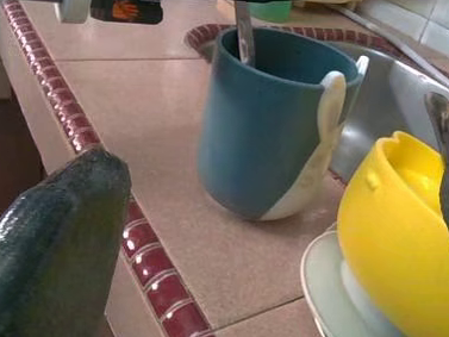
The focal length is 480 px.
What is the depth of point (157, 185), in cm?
29.9
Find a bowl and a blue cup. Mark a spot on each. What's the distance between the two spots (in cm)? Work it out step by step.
Bowl: pixel (397, 247), depth ~ 16.6 cm
Blue cup: pixel (275, 114), depth ~ 23.9 cm
Gap in the image plane ~ 6.4 cm
Depth gap = 23.9 - 16.6 = 7.3 cm
Straight-line distance = sqrt(gap in the image plane**2 + depth gap**2) = sqrt(6.4**2 + 7.3**2) = 9.7 cm
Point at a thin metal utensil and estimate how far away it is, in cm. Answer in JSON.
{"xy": [437, 104], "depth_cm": 28.6}
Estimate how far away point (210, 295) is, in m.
0.23
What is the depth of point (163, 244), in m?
0.26
